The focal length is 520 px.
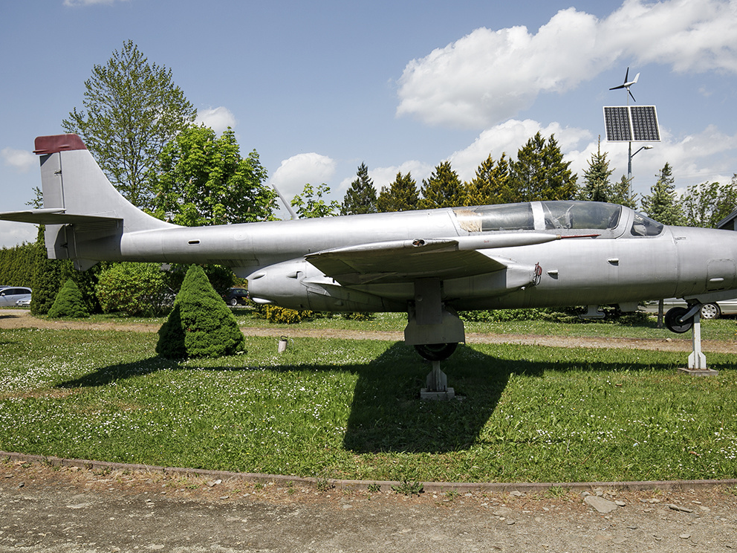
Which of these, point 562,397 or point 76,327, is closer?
point 562,397

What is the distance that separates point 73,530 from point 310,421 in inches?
126

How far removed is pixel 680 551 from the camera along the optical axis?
3.84m

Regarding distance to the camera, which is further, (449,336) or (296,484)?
(449,336)

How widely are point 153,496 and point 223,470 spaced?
0.72 metres

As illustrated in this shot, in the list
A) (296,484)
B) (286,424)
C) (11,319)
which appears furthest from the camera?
(11,319)

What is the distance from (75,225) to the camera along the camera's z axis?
388 inches

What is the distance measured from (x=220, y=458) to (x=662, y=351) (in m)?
11.4

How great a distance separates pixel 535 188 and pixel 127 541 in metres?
48.4

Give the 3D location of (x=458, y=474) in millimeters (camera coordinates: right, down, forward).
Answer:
(970, 2134, 5505)

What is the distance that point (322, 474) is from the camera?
5648 mm

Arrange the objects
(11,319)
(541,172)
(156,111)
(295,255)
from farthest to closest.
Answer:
(541,172)
(156,111)
(11,319)
(295,255)

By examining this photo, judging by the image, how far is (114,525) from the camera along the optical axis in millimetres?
4765

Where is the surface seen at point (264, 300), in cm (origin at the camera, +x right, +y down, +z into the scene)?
(-179, 42, 907)

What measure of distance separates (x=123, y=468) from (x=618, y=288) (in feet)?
25.0

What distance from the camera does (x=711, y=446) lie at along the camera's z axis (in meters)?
5.89

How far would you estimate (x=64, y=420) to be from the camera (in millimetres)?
7791

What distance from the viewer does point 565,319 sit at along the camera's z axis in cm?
2205

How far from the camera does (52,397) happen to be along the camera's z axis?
9262 mm

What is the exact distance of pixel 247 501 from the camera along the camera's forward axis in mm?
5221

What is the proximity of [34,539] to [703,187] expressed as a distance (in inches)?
2378

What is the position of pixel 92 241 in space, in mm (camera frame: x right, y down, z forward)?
(-5093, -652, 9889)
